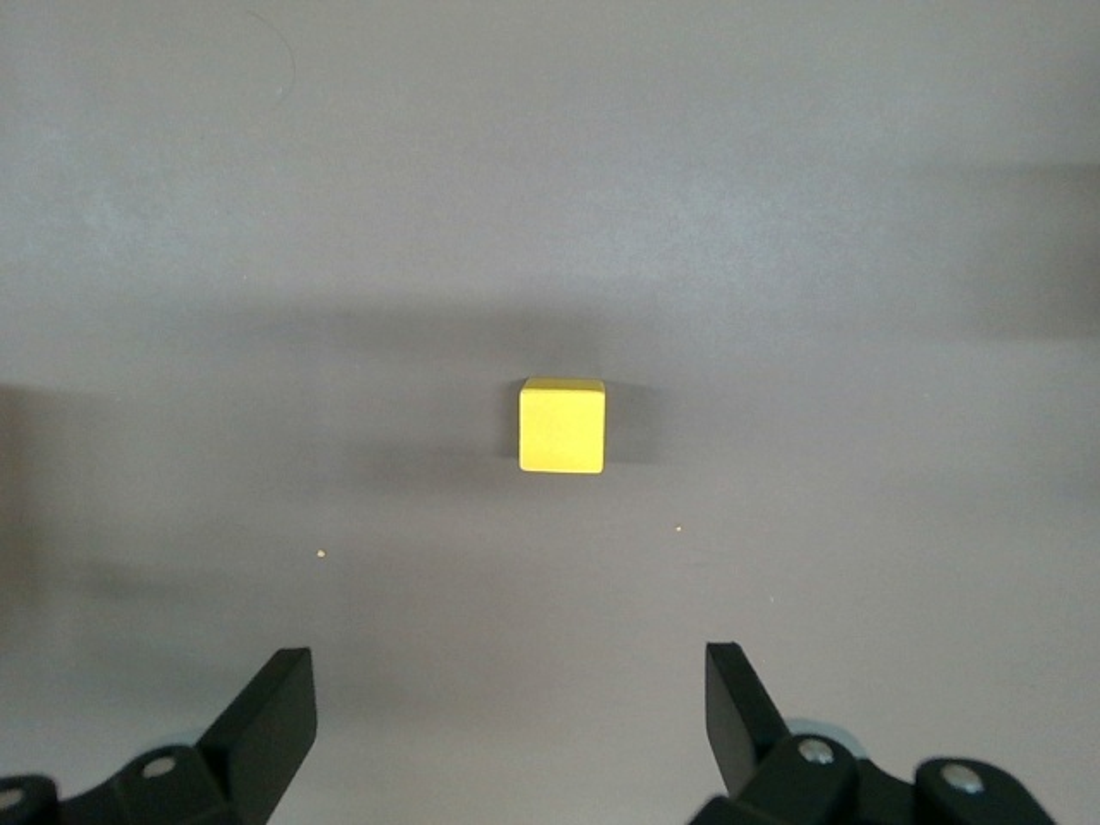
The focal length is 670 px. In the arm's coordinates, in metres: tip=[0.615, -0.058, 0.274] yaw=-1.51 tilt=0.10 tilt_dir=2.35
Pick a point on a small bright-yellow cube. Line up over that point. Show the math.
Small bright-yellow cube: at (559, 408)
Going straight down, the gripper lands at: (560, 446)
Error right in the image ≈ -0.001 m
Error up in the image ≈ 0.023 m
Image right, in the arm's axes = (cos(yaw), sin(yaw)) = (cos(-1.51), sin(-1.51)) = (0.061, -0.998)
Image up, in the arm's axes = (-sin(yaw), cos(yaw)) = (0.998, 0.061)
Move = error right · image right + error up · image up = -0.001 · (0.061, -0.998) + 0.023 · (0.998, 0.061) = (0.023, 0.002) m
Target = tip + move = (0.615, -0.058) + (0.023, 0.002) = (0.638, -0.056) m
Distance to move = √(0.023² + 0.002²) = 0.023 m
Lined up before the move (within 0.02 m)? 0.023 ≥ 0.02, so no
